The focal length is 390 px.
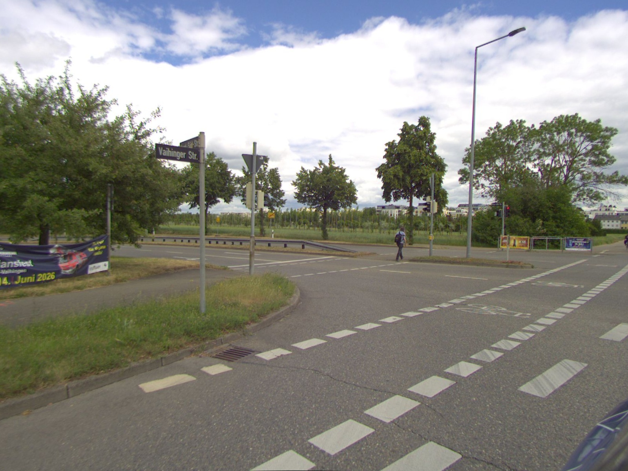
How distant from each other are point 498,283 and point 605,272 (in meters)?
6.03

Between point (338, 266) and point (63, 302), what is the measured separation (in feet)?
40.6

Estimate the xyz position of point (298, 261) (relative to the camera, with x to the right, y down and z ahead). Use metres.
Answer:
(-0.82, 1.35, 20.70)

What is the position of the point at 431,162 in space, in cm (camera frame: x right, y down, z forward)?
(1026, -611, 3448)

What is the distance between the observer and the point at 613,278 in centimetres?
1311

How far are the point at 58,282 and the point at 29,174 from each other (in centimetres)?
296

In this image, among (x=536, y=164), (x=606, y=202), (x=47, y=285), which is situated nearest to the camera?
(x=47, y=285)

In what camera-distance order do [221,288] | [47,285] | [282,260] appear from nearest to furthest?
[221,288]
[47,285]
[282,260]

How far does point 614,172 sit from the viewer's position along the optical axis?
39246 mm

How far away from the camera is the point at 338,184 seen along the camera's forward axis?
1663 inches

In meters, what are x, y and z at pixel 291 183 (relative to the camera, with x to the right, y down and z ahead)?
(-2.55, -5.58, 42.88)

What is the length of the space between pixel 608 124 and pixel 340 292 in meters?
40.3

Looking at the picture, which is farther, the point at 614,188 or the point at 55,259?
the point at 614,188

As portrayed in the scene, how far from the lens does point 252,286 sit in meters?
8.08

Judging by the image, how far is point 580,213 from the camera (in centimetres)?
3792

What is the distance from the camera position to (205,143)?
18.8ft

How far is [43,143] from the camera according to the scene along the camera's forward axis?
922cm

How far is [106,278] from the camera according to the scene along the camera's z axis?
10.4m

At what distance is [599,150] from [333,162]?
27.0 meters

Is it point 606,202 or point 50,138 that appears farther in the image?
point 606,202

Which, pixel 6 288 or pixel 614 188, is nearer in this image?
pixel 6 288

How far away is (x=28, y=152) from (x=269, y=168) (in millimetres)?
38855

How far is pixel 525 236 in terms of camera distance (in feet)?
94.6
